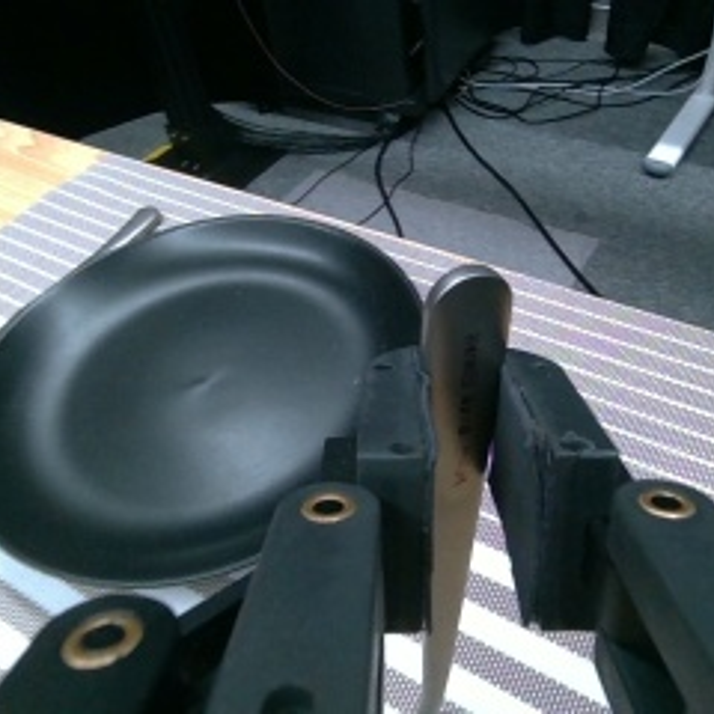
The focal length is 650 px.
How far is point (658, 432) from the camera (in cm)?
28.0
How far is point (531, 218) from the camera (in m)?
1.385
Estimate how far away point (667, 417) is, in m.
0.284
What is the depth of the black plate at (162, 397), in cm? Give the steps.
True size ≈ 20.3 cm
Opposite edges: (41, 567), (300, 222)
Size in the image = √((300 - 41)² + (567 - 222)²) = 431 px
Distance from the camera = focal length × true size / size in the image = 650 × 20.3 / 431 = 30.6 cm
